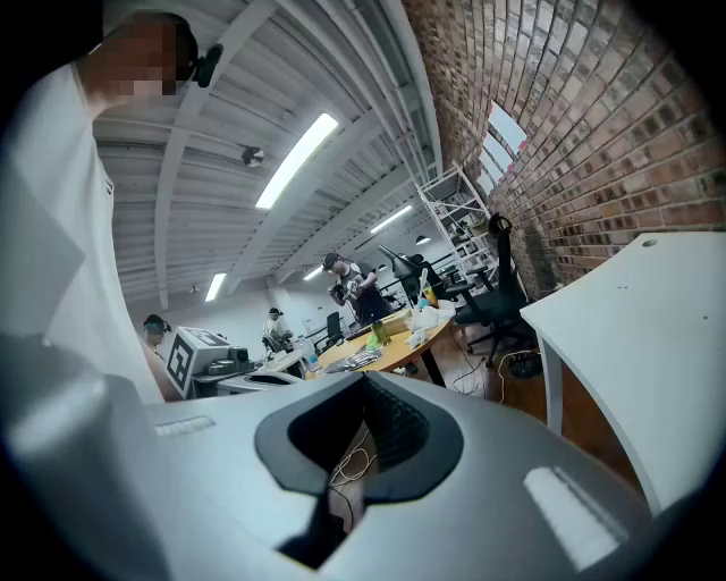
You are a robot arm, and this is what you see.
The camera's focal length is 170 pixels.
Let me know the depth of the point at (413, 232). ~443.9 centimetres
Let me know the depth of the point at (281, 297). ~496.1 centimetres
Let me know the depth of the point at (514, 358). ~99.3 centimetres
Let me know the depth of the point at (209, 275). ~316.4 centimetres
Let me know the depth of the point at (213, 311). ~354.7 centimetres
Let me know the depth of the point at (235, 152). ~131.7 centimetres
